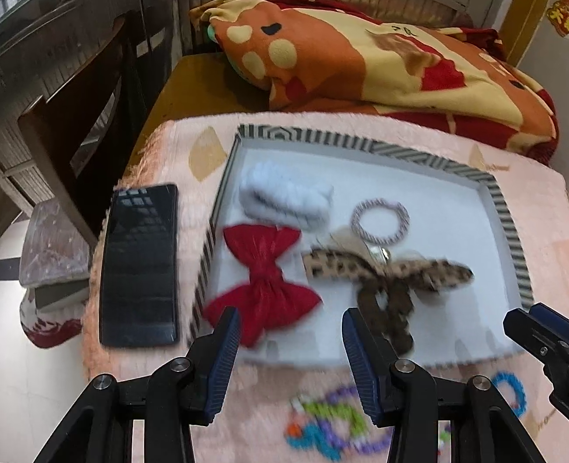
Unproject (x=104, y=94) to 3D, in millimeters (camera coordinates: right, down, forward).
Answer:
(-277, -217, 311)

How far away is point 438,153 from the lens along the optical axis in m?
0.31

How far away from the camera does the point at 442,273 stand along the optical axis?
0.606 feet

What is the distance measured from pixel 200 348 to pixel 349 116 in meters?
0.30

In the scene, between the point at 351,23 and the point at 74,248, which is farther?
the point at 74,248

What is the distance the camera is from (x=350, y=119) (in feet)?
0.97

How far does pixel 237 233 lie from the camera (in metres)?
0.22

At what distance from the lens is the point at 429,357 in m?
0.19

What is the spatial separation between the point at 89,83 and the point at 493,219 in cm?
55.5

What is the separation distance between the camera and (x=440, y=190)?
290 mm

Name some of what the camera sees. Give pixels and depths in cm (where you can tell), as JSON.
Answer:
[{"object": "blue ring", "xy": [511, 392]}, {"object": "dark brown ruffled scrunchie", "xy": [386, 311], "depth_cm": 18.9}, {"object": "black phone", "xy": [141, 267], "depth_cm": 21.1}, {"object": "fluffy pale-blue scrunchie", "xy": [287, 201], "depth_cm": 22.6}, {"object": "leopard-print bow", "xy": [386, 271], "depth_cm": 21.1}, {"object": "tray", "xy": [508, 227], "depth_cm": 24.1}]

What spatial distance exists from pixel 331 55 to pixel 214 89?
0.21 meters

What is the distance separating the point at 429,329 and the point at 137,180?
328mm

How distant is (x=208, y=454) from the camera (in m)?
0.15

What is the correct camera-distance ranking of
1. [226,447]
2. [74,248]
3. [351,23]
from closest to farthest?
[226,447]
[351,23]
[74,248]

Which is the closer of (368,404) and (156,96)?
(368,404)

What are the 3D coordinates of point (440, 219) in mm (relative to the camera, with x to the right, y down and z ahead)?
(175, -17, 268)

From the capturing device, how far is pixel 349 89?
0.29 meters
